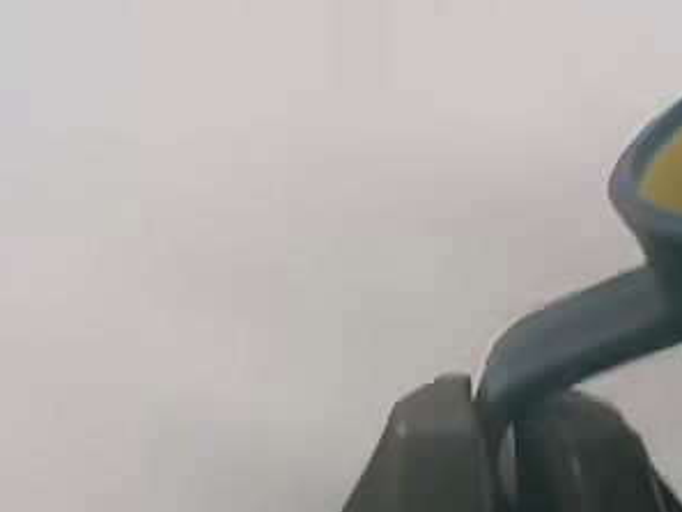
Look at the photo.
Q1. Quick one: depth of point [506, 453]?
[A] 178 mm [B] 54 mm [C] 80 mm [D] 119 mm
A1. [C] 80 mm

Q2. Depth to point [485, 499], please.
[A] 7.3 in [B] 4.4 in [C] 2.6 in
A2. [C] 2.6 in

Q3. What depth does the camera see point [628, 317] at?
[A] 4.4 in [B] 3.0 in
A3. [B] 3.0 in

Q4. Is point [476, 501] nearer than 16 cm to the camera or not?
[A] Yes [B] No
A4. [A] Yes

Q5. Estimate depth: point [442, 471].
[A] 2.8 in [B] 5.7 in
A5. [A] 2.8 in

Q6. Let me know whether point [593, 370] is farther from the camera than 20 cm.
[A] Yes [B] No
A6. [B] No

